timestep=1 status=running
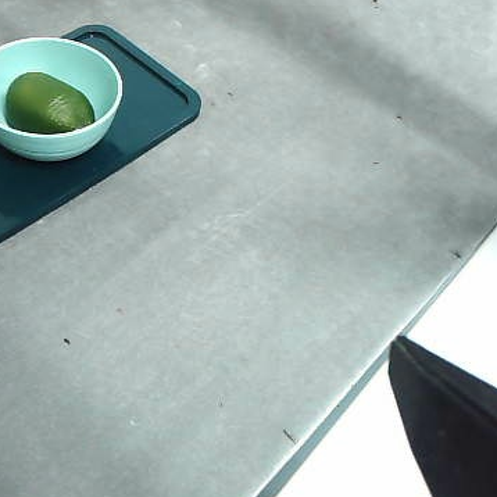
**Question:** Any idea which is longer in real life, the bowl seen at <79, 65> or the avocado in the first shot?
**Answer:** bowl

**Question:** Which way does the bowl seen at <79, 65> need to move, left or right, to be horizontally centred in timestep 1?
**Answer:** right

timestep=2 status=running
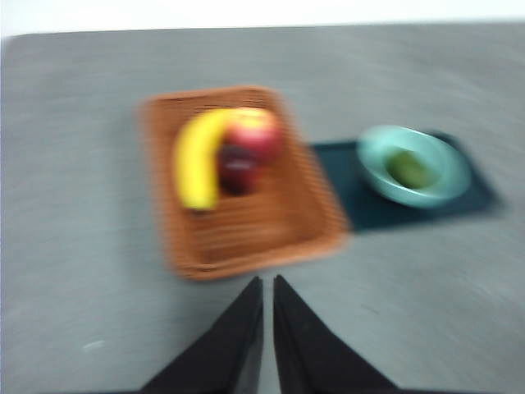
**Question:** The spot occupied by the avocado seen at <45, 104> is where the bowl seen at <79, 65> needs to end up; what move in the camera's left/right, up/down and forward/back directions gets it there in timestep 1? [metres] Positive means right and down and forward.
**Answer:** (-0.023, 0.040, -0.037)

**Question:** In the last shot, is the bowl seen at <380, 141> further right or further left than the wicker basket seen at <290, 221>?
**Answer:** right

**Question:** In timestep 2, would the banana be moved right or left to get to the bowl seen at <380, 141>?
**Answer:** right

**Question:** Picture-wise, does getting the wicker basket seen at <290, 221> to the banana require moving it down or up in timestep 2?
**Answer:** up

